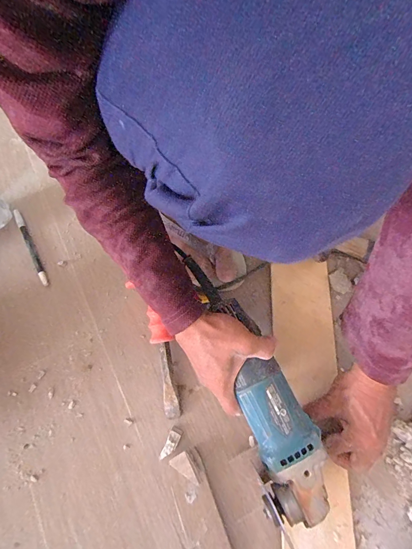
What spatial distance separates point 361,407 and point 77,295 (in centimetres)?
40.9

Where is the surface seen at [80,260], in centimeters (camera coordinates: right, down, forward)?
(-20.0, -2.2, 49.8)

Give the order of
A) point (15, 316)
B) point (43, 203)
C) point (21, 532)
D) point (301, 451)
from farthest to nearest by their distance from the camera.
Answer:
point (43, 203) → point (15, 316) → point (21, 532) → point (301, 451)

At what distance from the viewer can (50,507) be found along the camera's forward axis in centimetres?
39.0

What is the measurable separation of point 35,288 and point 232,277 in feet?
1.000

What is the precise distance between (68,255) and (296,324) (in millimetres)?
369

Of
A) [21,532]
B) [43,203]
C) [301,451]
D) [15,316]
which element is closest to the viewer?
[301,451]

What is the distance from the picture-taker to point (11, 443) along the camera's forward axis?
41.3 cm

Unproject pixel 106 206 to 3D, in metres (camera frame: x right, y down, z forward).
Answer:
(-0.099, -0.067, 0.310)

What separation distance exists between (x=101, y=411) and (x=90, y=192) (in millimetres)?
298

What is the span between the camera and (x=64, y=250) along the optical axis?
1.644 ft

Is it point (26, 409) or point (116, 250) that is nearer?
point (116, 250)

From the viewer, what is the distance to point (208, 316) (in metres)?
0.338

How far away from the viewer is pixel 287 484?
1.042 ft

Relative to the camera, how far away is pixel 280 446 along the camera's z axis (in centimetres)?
32.2

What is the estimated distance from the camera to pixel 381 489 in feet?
1.312

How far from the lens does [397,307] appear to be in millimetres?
311

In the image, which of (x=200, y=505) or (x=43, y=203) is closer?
(x=200, y=505)

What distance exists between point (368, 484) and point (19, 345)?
0.513 meters

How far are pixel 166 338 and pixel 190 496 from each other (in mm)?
195

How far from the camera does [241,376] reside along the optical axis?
347mm

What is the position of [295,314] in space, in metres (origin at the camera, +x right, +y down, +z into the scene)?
(0.132, 0.060, 0.461)
